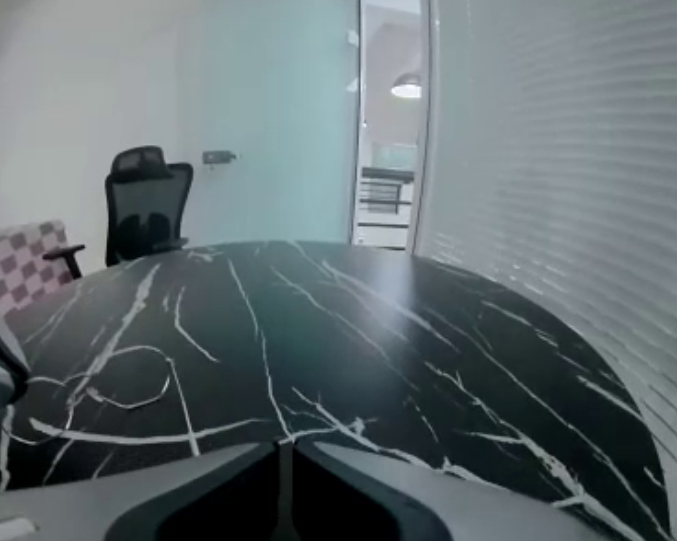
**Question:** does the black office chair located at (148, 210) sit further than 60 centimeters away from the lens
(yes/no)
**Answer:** Yes.

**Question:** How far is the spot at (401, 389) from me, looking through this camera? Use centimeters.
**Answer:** Around 21.0 centimeters.

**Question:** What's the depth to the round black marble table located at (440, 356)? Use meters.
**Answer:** Around 0.258 meters.

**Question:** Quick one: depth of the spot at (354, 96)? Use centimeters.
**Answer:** Around 157.6 centimeters.

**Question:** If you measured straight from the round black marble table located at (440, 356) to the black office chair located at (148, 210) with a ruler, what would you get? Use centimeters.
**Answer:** Around 153.8 centimeters.

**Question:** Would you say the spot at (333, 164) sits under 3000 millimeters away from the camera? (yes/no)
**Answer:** Yes.

